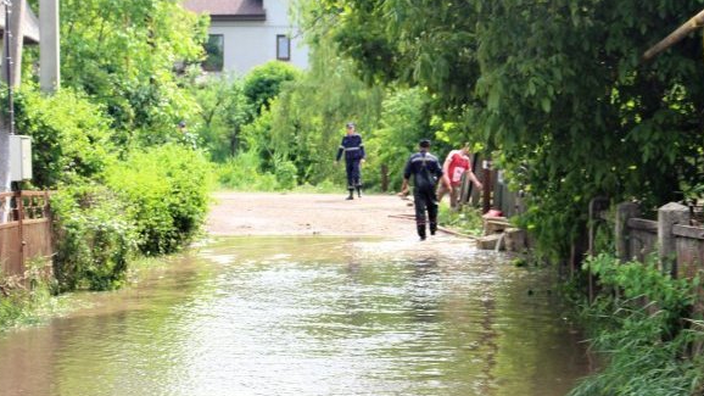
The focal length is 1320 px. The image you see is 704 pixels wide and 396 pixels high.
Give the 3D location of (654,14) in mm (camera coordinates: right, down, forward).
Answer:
(2696, -1638, 11771)

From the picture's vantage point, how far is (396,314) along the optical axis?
44.9 ft

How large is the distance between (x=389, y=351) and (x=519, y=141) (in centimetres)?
240

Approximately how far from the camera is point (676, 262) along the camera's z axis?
9.75m

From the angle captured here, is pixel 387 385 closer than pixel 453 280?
Yes

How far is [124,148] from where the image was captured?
2375 centimetres

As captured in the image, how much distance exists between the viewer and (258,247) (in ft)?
72.7

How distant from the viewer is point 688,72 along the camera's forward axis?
11.5 m

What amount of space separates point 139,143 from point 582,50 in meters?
18.2

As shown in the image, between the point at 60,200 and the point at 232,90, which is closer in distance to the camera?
the point at 60,200

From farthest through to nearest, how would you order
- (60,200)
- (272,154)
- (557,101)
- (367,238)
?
(272,154) > (367,238) > (60,200) > (557,101)

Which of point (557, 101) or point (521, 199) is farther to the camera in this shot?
point (521, 199)

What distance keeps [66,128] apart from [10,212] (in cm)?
225

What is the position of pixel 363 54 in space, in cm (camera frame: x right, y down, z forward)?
(14, -177, 1626)

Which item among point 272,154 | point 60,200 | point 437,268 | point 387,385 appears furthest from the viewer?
point 272,154

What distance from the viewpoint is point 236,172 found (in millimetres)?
45755

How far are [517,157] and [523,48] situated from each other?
3.28 m

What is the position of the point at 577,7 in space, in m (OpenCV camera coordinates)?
(1.90, -1.60, 11.13)

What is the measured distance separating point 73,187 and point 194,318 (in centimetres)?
302

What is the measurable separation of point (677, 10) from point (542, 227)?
3.77m

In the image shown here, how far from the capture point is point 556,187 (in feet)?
47.8

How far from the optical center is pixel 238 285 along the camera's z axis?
1640 cm

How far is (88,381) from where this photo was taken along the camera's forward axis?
1003 centimetres
